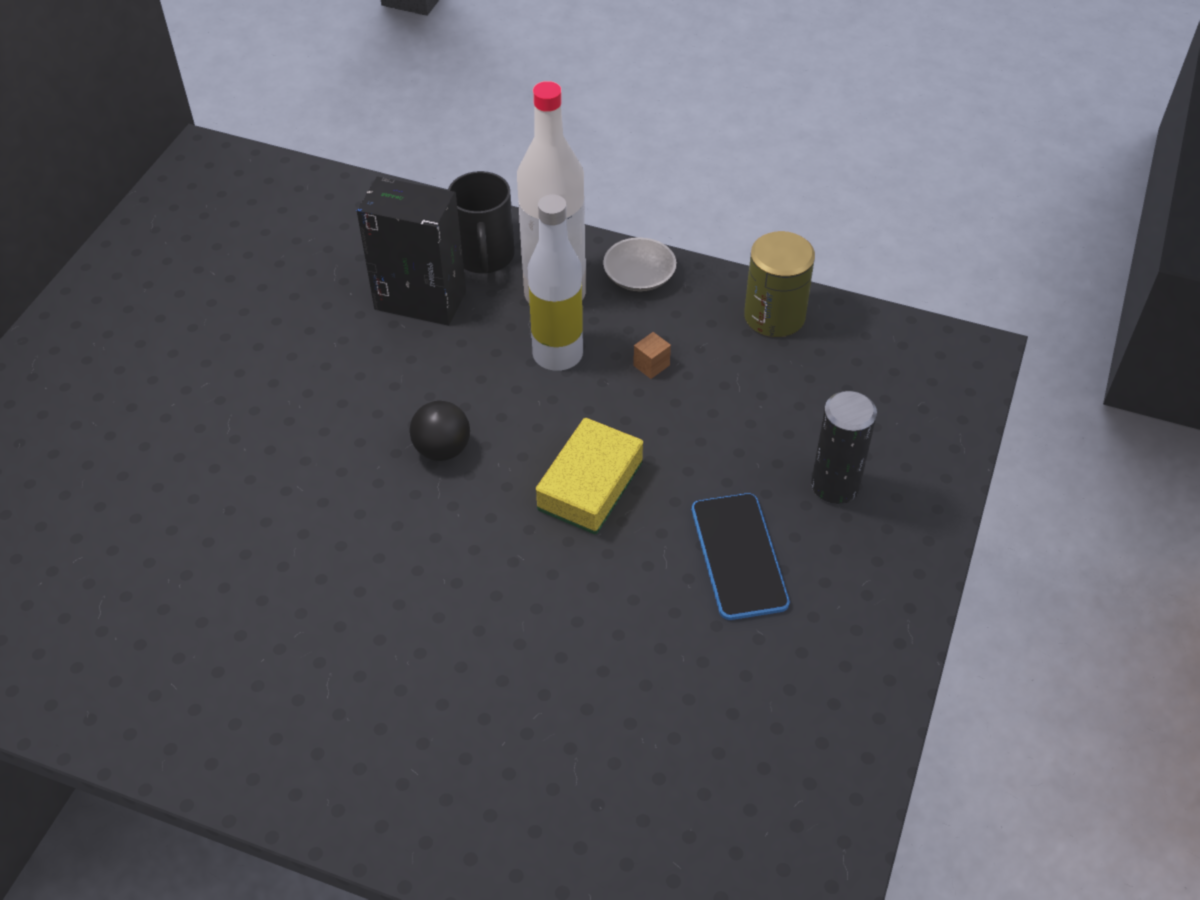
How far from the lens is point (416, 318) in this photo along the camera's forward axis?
1.72m

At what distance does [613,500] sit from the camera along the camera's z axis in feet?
5.02

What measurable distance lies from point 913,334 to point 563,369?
42.3 centimetres

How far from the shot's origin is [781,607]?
4.772ft

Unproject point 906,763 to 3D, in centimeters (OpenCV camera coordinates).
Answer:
(29.2, 29.9, 135.4)

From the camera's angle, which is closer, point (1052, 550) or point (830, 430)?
point (830, 430)

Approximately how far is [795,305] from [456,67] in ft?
6.12

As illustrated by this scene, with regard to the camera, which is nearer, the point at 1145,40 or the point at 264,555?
the point at 264,555

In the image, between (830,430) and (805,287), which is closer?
(830,430)

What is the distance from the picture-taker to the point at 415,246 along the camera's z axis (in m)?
1.62

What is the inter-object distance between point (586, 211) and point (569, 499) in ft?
5.17

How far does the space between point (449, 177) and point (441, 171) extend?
27 mm

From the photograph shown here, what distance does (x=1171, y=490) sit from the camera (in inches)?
99.00

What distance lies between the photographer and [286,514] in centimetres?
154.0

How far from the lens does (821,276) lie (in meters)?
2.85

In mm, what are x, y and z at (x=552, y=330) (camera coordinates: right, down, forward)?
(-54, -136, 1617)

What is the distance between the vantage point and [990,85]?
3.24 meters
